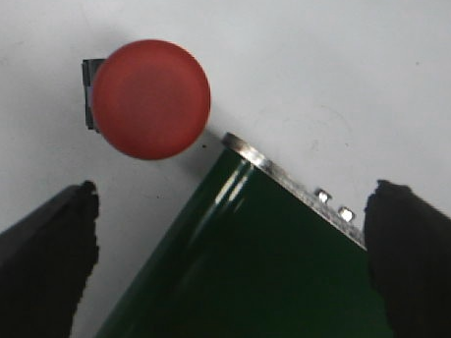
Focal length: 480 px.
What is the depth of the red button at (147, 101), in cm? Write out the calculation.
Physical span ~ 3.9 cm
Edge pixels: (143, 39), (151, 160)
Span in the image = sqrt((151 - 143)**2 + (160 - 39)**2) = 121 px
Distance from the camera = focal length * physical span / span in the image = 480 * 3.9 / 121 = 15.5 cm
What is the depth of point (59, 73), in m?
0.215
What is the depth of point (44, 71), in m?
0.213
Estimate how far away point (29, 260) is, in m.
0.085
